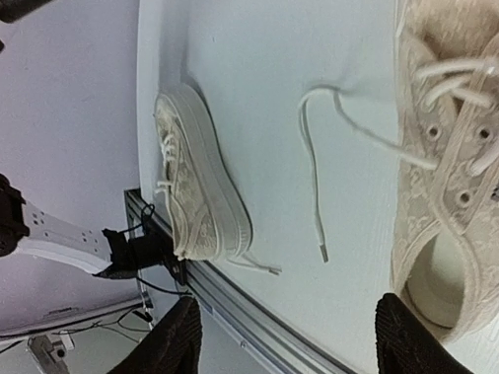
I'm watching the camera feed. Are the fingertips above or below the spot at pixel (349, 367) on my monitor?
Above.

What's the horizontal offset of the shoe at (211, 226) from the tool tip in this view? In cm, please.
Left 9.0cm.

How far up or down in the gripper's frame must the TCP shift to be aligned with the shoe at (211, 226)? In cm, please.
Down 16.7cm.

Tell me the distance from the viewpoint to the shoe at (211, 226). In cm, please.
About 37.2cm.

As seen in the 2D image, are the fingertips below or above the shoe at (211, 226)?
Below.

